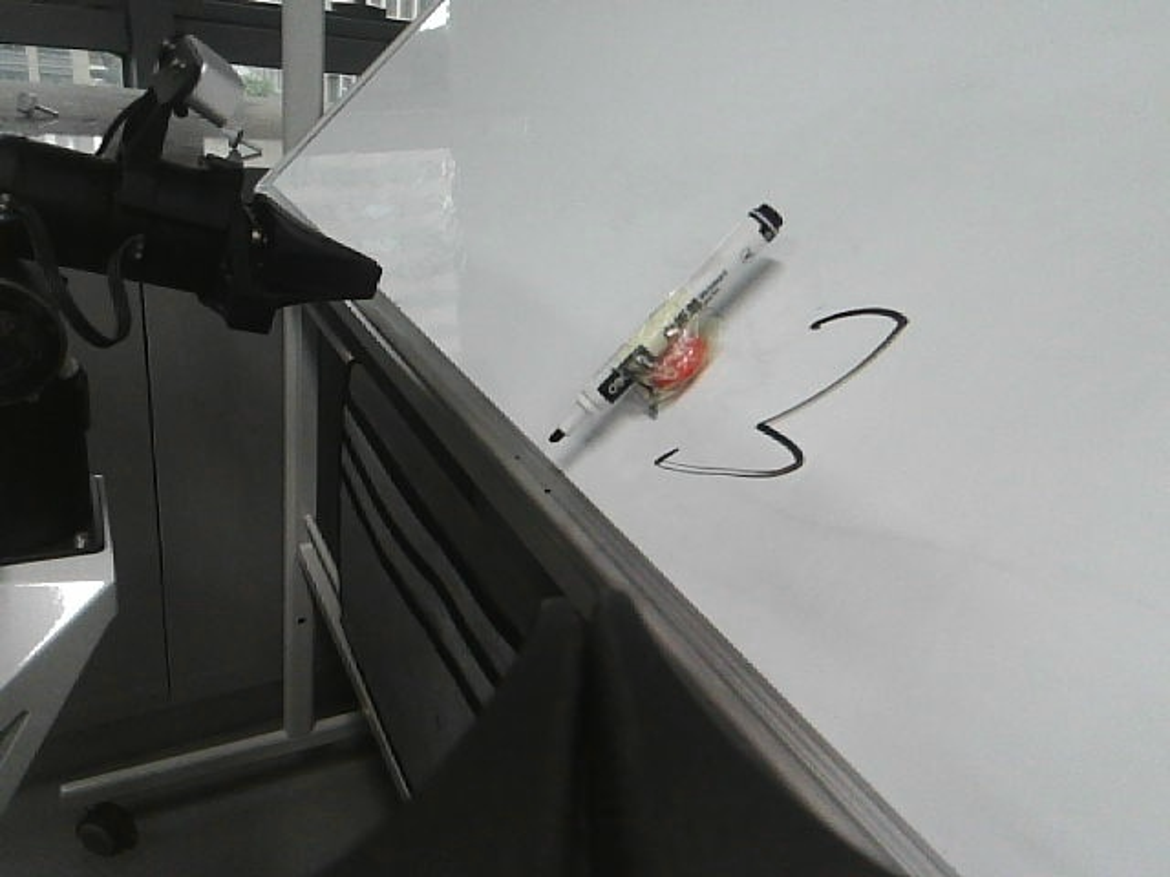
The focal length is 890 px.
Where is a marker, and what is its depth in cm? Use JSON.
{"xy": [737, 251], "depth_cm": 37.6}
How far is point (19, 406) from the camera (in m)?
0.417
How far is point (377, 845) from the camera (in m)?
0.064
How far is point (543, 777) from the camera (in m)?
0.073
